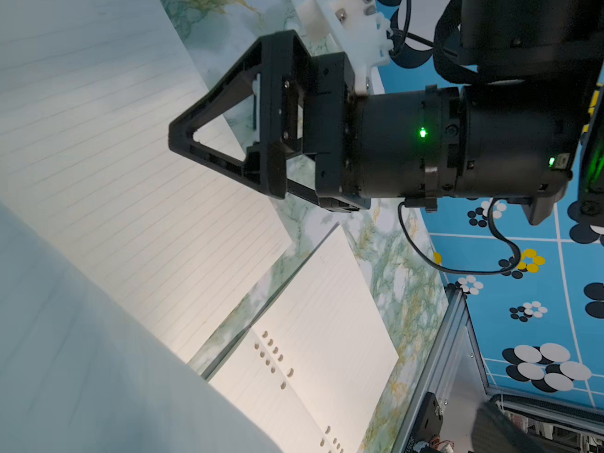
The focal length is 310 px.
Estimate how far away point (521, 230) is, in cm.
51.3
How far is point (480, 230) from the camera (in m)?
0.548
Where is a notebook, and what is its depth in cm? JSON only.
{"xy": [46, 81], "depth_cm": 16.6}
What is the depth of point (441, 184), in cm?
16.2
